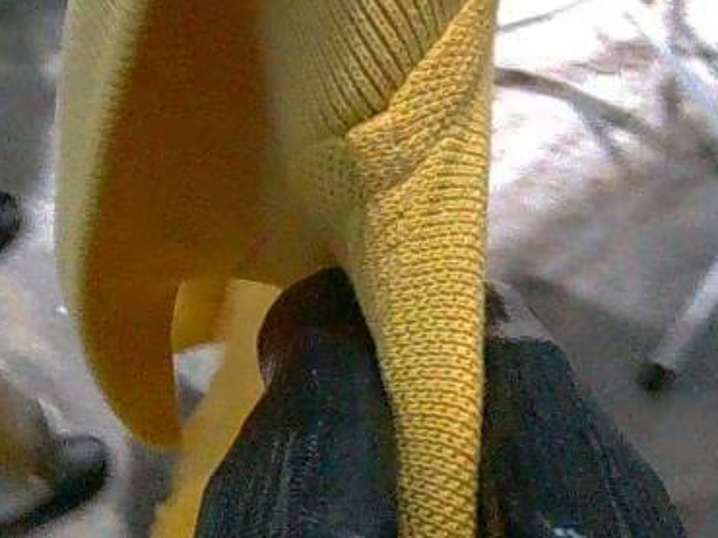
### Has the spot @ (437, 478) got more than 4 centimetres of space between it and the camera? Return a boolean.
true

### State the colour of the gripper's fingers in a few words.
Black or very dark

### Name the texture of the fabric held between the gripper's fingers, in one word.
Knitted

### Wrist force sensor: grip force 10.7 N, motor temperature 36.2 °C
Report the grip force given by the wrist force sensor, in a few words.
10.7 N

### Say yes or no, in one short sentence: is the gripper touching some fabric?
Yes, the gripper has fabric between its fingers.

